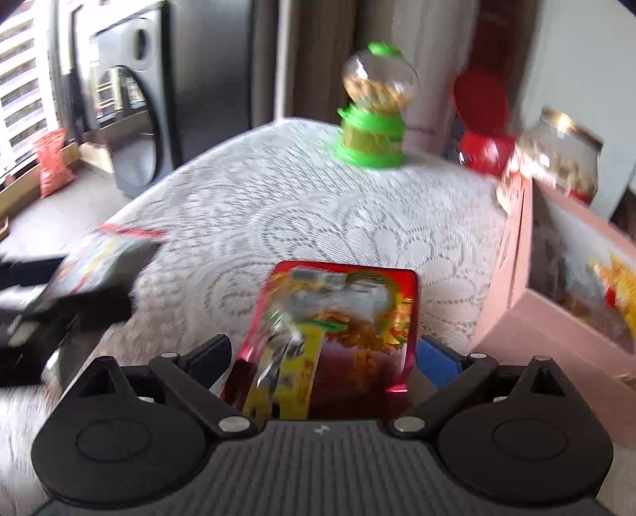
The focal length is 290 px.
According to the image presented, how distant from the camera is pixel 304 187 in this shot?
0.282 m

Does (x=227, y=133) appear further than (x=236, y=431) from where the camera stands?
Yes

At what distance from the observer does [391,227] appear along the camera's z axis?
0.249m

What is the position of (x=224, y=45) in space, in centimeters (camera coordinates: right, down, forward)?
(-23.1, -53.3, 53.7)

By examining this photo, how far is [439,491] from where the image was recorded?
0.036m

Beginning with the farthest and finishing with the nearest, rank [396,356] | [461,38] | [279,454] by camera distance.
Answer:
[461,38] → [396,356] → [279,454]

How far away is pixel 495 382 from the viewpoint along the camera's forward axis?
7.5cm

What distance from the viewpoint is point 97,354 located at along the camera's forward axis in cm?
13.6

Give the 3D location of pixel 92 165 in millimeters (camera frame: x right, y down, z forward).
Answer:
(-1457, -645, 1391)

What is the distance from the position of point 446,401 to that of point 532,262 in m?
0.190

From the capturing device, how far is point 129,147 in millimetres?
958

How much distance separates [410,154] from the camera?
37.6cm

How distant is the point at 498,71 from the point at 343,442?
4.115 ft

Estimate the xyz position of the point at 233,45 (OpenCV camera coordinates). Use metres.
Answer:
(-0.205, -0.519, 0.529)

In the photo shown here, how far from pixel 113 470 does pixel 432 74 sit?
0.844 metres

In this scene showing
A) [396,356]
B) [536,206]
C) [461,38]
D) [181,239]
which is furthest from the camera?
[461,38]

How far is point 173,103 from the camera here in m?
0.736

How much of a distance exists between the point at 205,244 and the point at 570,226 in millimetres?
347

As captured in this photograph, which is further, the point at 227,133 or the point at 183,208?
the point at 227,133

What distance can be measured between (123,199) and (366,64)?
55.35 inches

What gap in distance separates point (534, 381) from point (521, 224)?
0.170 m

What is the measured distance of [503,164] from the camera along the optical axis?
0.520 meters

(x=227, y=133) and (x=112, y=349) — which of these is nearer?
(x=112, y=349)
